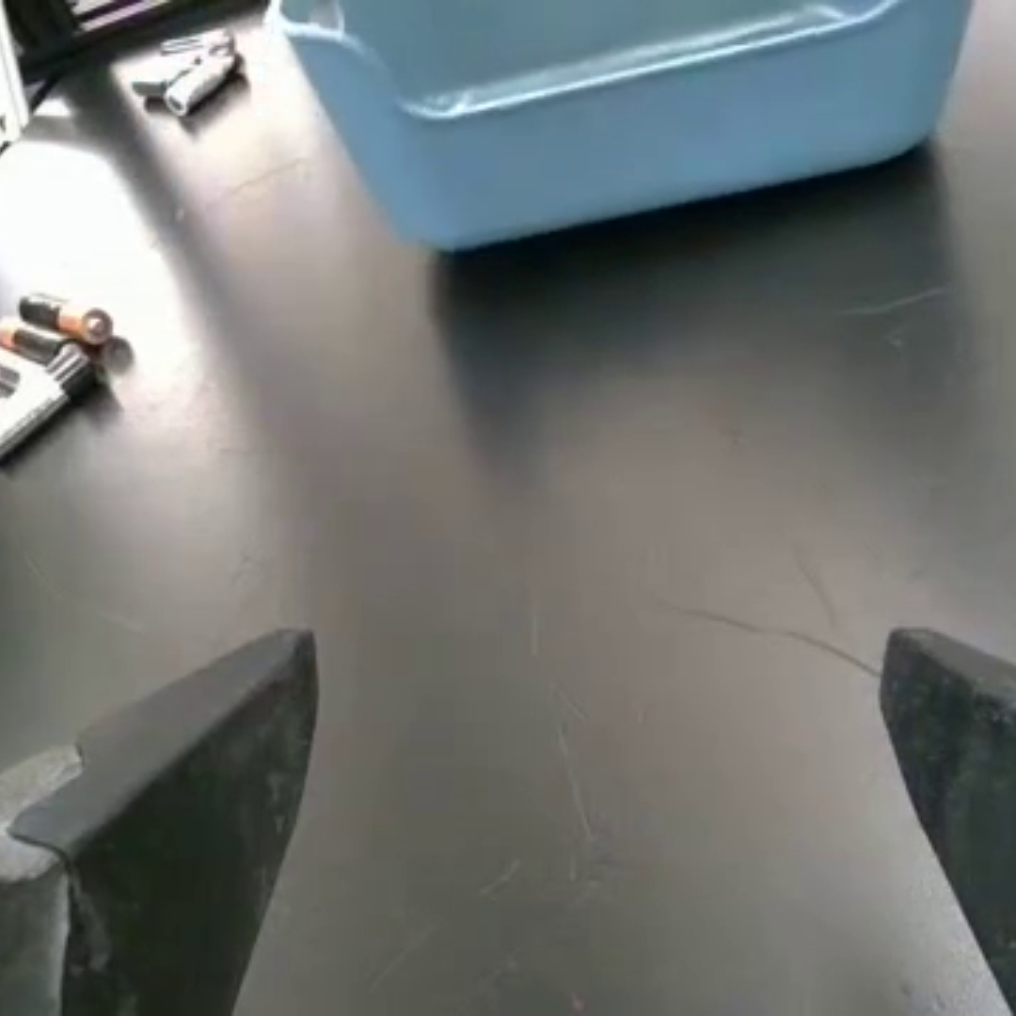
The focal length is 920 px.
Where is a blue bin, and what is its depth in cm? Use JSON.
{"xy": [534, 114], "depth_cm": 26.5}
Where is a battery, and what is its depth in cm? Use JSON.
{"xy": [83, 323], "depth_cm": 34.7}
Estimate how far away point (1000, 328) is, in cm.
22.6
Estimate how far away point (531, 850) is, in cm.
17.4
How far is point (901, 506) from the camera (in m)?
0.201
